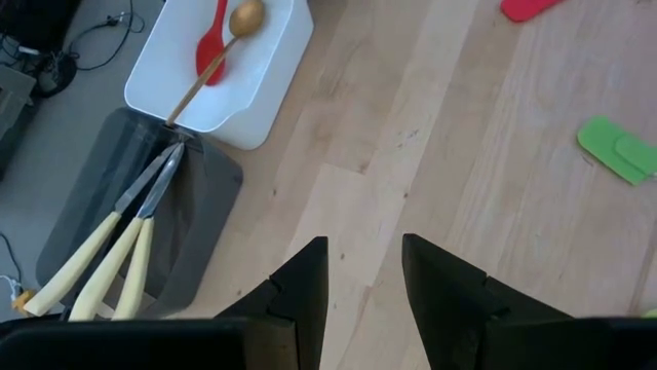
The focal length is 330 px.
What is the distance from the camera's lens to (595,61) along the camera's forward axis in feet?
0.973

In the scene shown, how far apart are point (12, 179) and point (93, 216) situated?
1999 mm

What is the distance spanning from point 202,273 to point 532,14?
0.425 metres

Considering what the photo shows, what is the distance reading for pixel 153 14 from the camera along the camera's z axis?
1.706 m

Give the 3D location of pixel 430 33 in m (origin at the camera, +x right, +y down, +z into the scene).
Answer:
(0.105, -0.163, 0.349)

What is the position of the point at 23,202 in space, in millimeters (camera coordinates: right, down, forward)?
(-1575, 76, 1682)

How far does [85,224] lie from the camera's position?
340mm

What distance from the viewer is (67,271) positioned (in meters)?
0.304

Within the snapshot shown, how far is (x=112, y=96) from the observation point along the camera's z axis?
5.454 feet

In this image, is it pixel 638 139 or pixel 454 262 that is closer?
pixel 454 262

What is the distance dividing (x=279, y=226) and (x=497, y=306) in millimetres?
300

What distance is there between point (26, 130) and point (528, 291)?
2.408 metres

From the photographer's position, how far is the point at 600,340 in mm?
36

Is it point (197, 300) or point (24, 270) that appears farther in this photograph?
point (24, 270)

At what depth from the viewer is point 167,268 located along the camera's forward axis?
38.0cm

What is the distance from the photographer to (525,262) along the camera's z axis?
0.277 m

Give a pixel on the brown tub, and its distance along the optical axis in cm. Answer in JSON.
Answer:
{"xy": [200, 222], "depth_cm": 32.3}

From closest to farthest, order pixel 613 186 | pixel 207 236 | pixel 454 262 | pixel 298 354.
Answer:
pixel 298 354, pixel 454 262, pixel 613 186, pixel 207 236
